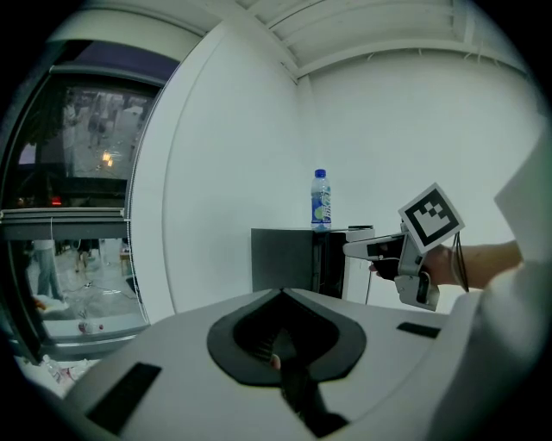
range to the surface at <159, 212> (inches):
12
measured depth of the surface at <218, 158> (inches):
19
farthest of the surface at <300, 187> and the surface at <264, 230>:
surface at <300, 187>
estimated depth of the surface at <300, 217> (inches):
38
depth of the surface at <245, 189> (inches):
23
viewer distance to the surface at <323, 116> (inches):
38
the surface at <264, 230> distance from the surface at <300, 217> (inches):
21
